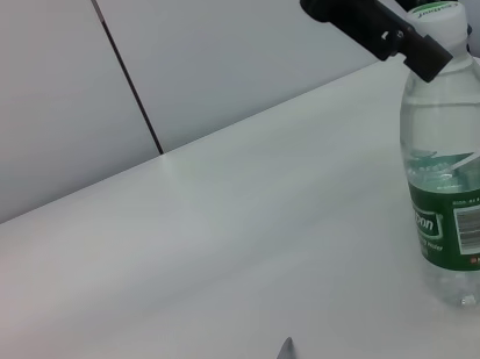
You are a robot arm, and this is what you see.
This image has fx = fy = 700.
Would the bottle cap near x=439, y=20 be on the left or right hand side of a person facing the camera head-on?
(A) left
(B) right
A
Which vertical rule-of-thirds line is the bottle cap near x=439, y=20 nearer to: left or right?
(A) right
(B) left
A
